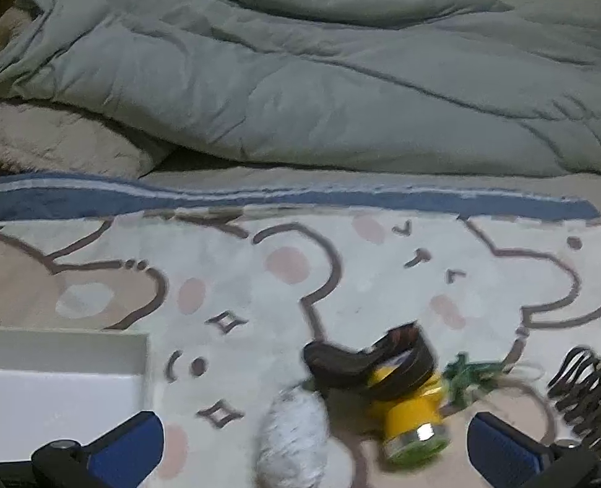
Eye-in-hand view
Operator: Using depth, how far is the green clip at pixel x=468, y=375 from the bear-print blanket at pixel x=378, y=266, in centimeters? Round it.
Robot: 16 centimetres
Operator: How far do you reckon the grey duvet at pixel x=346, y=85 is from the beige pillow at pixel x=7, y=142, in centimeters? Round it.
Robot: 51 centimetres
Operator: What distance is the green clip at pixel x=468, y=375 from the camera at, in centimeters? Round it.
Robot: 37 centimetres
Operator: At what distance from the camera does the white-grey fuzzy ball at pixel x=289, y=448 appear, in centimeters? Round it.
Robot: 29 centimetres
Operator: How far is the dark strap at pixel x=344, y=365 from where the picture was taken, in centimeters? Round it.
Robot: 33 centimetres
